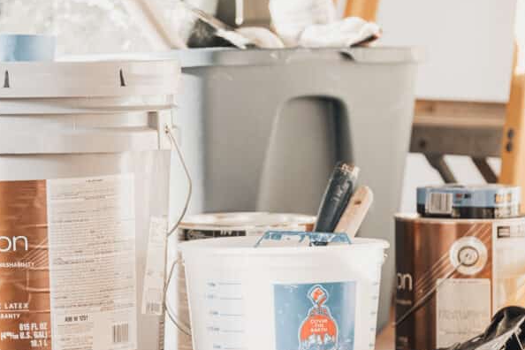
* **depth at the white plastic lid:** 6 feet
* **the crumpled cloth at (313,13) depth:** 8 feet
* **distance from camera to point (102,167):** 6 feet
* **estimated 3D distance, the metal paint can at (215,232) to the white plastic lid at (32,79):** 1 foot
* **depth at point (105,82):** 6 feet
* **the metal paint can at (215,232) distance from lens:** 7 feet
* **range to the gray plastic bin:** 8 feet
